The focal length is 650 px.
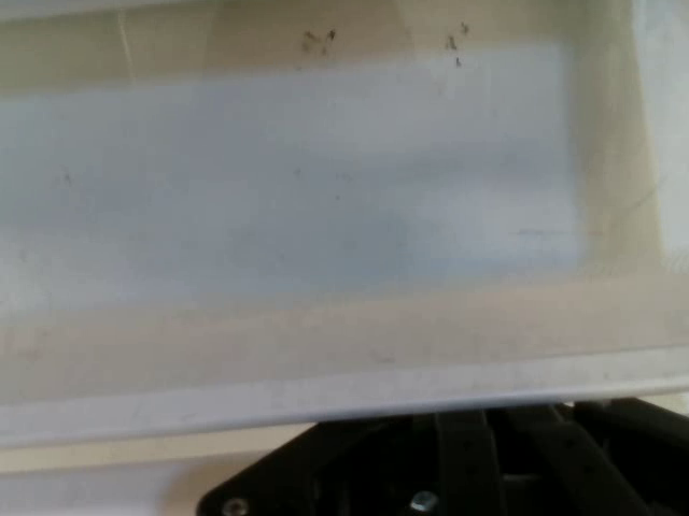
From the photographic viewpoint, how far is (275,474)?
0.111m
